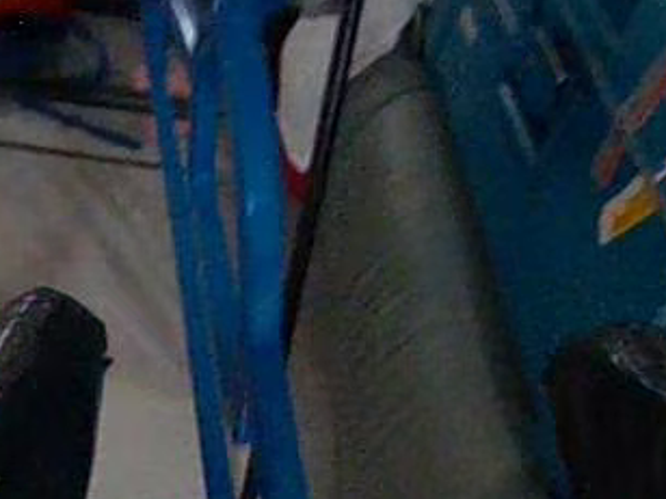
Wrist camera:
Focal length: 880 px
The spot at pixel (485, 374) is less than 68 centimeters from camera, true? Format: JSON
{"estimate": true}
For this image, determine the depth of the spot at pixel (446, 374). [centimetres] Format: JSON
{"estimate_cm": 50.1}
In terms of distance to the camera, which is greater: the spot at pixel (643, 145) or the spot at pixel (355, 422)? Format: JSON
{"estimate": "spot at pixel (355, 422)"}
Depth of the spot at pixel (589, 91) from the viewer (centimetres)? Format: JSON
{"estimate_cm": 45.2}
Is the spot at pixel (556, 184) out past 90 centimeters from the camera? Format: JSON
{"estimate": false}
